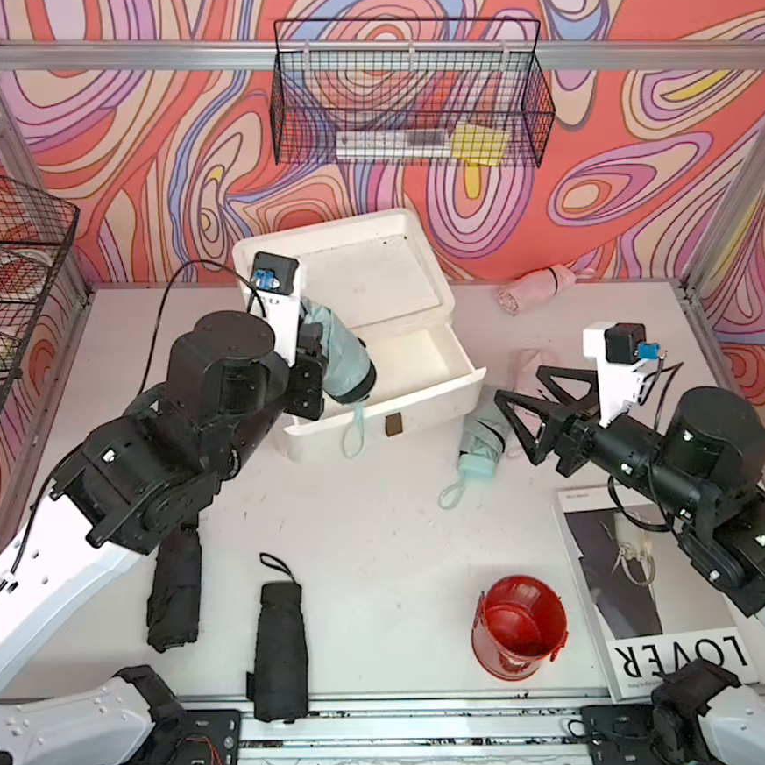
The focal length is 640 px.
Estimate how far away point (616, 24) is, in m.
0.91
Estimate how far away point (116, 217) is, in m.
1.15
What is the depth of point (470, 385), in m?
0.82
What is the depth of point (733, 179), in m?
1.09
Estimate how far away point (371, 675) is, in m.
0.80
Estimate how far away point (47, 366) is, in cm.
115.9
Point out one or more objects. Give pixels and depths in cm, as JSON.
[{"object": "red metal bucket", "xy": [521, 622], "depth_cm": 83.3}]
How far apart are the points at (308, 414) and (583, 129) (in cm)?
73.3
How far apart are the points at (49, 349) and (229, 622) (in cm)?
62.6
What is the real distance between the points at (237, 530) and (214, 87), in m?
0.66
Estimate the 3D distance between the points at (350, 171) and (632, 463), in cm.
70.5
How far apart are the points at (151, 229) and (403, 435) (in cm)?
65.4
